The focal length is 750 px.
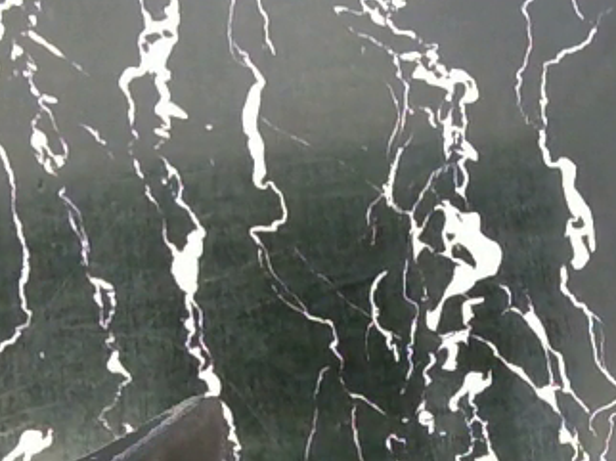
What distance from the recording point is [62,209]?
350 millimetres

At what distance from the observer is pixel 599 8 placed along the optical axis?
0.361 meters

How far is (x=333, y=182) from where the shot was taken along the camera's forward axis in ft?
1.140

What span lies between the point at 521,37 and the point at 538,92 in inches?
1.12

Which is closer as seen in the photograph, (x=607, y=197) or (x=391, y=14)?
(x=607, y=197)

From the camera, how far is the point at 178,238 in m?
0.345

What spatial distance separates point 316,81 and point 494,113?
0.275ft

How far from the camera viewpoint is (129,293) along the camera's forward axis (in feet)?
1.117

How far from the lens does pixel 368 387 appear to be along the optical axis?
32.6cm

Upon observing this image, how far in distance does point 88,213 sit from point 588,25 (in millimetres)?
248

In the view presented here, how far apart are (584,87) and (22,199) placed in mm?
260

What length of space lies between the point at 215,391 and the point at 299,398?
0.036m

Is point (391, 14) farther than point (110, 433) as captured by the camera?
Yes

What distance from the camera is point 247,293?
33.8 cm

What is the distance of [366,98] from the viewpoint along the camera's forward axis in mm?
356

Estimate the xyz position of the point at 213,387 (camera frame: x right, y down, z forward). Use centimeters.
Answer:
(-4.0, 6.8, 33.0)

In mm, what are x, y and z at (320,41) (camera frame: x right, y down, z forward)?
(7, -87, 363)

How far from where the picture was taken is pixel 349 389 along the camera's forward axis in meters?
0.326

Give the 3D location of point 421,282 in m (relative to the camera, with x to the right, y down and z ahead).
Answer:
(0.051, 0.023, 0.335)

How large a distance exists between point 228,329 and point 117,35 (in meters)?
0.143

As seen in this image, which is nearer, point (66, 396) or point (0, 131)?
point (66, 396)
